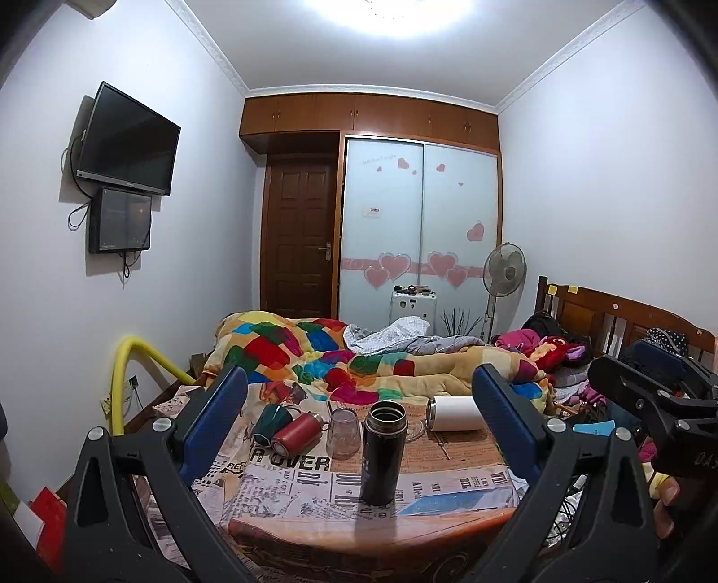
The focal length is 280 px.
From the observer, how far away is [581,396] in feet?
2.930

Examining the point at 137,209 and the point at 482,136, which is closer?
the point at 137,209

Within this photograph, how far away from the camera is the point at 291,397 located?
75.5cm

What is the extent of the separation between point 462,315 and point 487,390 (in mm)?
2540

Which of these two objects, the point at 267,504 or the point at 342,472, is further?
the point at 342,472

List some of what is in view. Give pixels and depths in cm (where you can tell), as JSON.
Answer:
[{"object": "television", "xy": [128, 139]}, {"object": "white cup", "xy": [453, 413], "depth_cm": 54.4}, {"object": "multicoloured quilt", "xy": [314, 354], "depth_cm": 118.4}, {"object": "sliding wardrobe", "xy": [422, 224], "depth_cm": 238.9}, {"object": "red bottle", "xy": [296, 435], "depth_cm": 49.2}, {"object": "dark green cup", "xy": [272, 422], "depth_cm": 51.3}]

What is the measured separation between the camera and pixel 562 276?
1.473m

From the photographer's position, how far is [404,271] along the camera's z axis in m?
2.456

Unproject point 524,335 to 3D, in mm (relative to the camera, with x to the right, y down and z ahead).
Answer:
(1022, 286, 1478)

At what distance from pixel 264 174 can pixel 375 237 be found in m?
1.597

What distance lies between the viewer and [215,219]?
80.37 inches

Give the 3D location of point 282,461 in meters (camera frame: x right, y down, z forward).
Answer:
(-0.158, 0.352, 0.467)

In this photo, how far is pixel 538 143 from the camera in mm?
1590

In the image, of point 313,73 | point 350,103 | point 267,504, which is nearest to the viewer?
point 267,504

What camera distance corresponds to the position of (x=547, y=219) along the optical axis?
63.86 inches

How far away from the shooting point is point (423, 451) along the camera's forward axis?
1.665 feet

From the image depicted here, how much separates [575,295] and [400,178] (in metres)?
1.738

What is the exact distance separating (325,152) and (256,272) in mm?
1591
